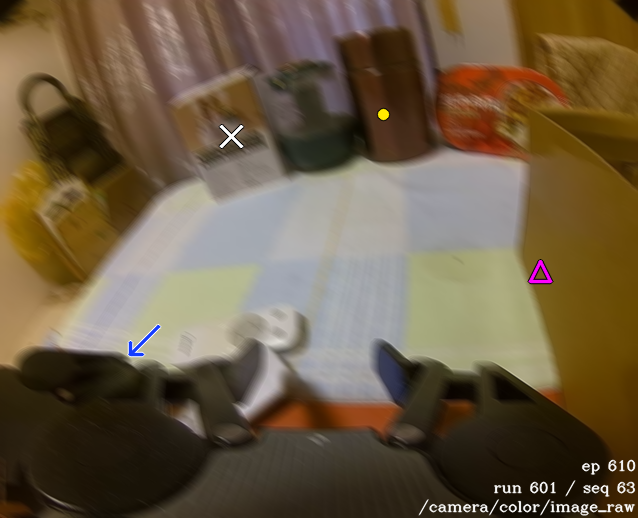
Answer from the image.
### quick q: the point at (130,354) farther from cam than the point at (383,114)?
nope

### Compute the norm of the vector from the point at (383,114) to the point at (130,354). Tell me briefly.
Just about 42 cm.

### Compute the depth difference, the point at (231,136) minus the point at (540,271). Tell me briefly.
The point at (231,136) sits 23 cm further back.

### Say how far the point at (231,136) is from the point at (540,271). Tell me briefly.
My estimate is 41 cm.

